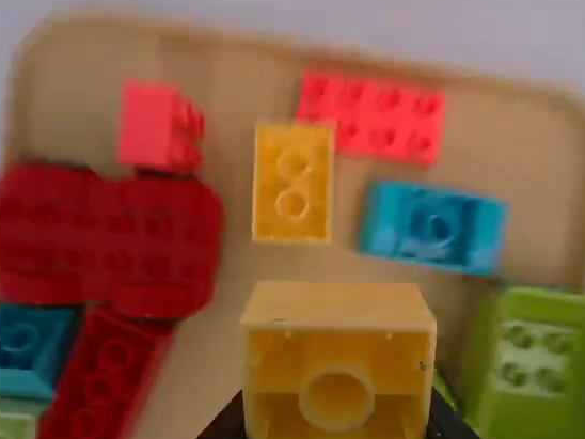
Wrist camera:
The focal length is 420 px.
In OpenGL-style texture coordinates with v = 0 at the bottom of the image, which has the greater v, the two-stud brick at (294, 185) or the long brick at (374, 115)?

The long brick

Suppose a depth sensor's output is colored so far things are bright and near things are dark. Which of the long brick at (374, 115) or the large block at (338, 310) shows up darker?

The large block

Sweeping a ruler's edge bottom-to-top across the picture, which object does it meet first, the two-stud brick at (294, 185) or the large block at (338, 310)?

The large block

